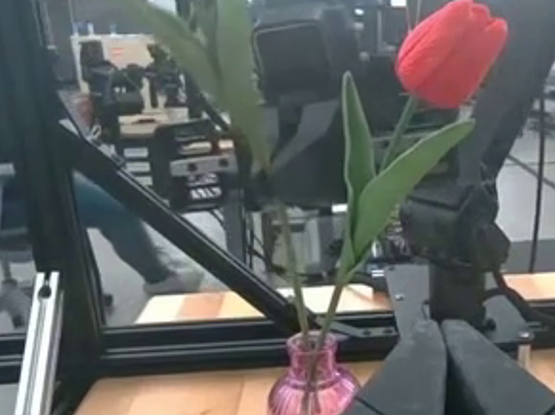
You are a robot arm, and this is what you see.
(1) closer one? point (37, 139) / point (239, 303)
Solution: point (37, 139)
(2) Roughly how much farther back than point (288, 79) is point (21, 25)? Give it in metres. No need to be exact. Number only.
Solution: 0.14
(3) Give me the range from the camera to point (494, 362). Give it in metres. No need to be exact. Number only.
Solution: 0.08
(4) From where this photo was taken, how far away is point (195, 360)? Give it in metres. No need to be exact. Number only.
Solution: 0.59
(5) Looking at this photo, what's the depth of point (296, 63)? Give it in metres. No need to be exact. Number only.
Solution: 0.38
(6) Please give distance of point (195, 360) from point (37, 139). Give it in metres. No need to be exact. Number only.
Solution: 0.23
